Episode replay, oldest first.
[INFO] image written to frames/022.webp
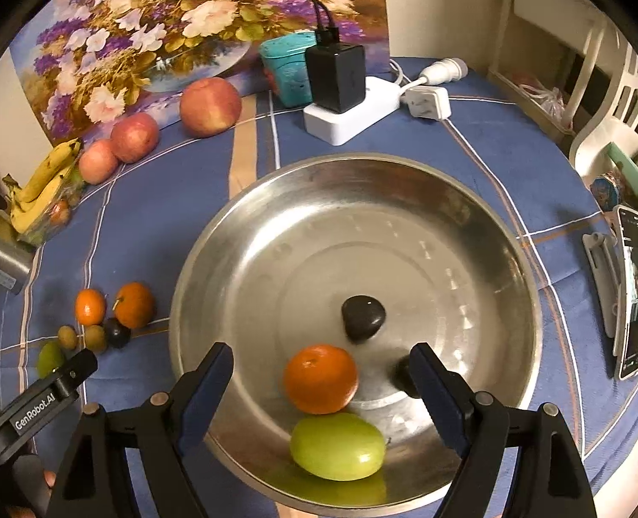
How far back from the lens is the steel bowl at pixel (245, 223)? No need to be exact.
From the lens, the steel bowl at pixel (245, 223) is about 7 in away.
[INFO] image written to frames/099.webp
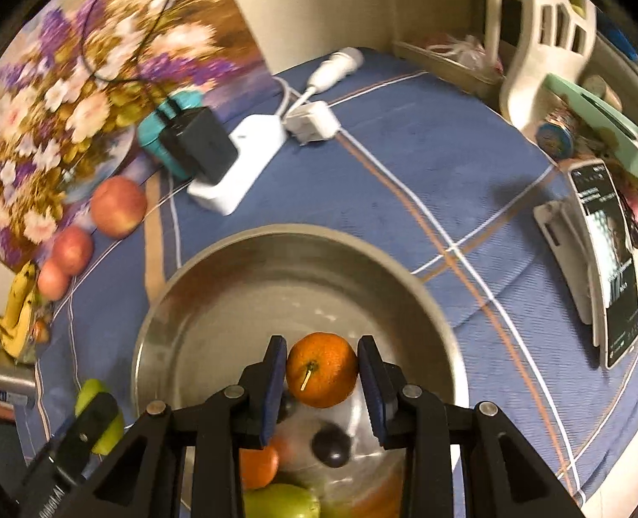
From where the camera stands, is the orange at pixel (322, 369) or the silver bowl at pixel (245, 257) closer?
When the orange at pixel (322, 369) and the silver bowl at pixel (245, 257) are compared by distance to the camera, the closer is the orange.
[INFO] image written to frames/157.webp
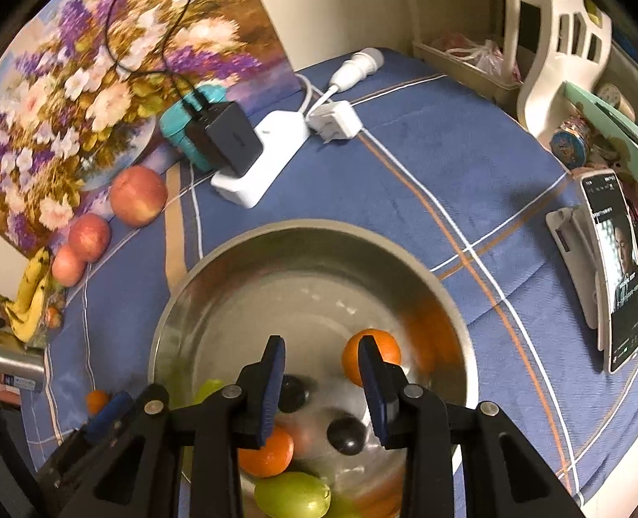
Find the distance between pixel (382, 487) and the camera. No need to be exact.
Seen from the camera, pixel (382, 487) lies at a depth of 5 in.
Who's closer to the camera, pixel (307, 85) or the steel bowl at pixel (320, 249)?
Of the steel bowl at pixel (320, 249) and pixel (307, 85), the one nearer the lens is the steel bowl at pixel (320, 249).
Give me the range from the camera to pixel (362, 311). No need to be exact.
Pixel (362, 311) is at a depth of 7 in.
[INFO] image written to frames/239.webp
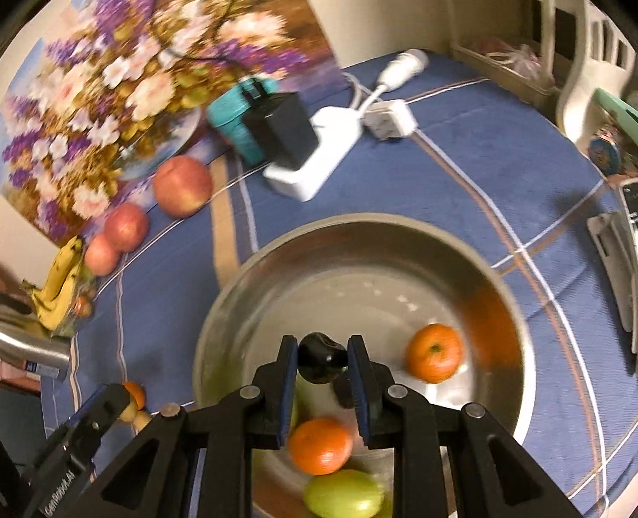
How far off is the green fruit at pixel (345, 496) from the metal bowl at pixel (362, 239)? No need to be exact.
The metal bowl at pixel (362, 239) and the green fruit at pixel (345, 496) are 7 in apart.
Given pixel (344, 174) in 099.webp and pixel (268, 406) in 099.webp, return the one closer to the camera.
Pixel (344, 174) in 099.webp and pixel (268, 406) in 099.webp differ in depth, and the closer of them is pixel (268, 406) in 099.webp.
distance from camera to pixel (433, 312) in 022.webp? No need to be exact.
Relative to the camera, pixel (433, 312) in 022.webp sits at a depth of 6 in.
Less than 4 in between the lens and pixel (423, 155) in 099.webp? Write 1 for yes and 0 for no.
0
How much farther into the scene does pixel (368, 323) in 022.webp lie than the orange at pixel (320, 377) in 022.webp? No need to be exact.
The extra depth of pixel (368, 323) in 022.webp over the orange at pixel (320, 377) in 022.webp is 1 in.
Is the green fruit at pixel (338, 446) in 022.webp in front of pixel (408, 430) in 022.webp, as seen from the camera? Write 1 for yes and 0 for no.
1
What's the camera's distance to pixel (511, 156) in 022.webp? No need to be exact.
The camera depth at pixel (511, 156) in 022.webp is 8 in.
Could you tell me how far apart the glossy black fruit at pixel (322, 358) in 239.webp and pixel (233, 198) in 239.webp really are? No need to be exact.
The distance separating the glossy black fruit at pixel (322, 358) in 239.webp and pixel (233, 198) in 239.webp is roughly 9 in.
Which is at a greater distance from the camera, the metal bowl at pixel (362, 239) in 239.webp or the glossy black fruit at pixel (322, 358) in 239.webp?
Between the metal bowl at pixel (362, 239) in 239.webp and the glossy black fruit at pixel (322, 358) in 239.webp, the more distant from the lens is the metal bowl.
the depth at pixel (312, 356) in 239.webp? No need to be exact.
The distance between the lens and pixel (312, 356) in 239.webp is 5 in.
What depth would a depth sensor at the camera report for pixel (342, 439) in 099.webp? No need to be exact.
Pixel (342, 439) in 099.webp is at a depth of 5 in.
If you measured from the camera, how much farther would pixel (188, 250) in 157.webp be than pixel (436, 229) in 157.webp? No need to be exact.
Pixel (188, 250) in 157.webp is farther from the camera than pixel (436, 229) in 157.webp by 2 in.
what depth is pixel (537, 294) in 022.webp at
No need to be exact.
The camera depth at pixel (537, 294) in 022.webp is 5 in.
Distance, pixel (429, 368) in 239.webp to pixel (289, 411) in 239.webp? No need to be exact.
The actual distance between pixel (429, 368) in 239.webp and pixel (289, 411) in 239.webp is close to 3 in.
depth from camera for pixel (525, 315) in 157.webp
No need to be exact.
The distance between the lens and pixel (525, 315) in 157.webp is 6 in.
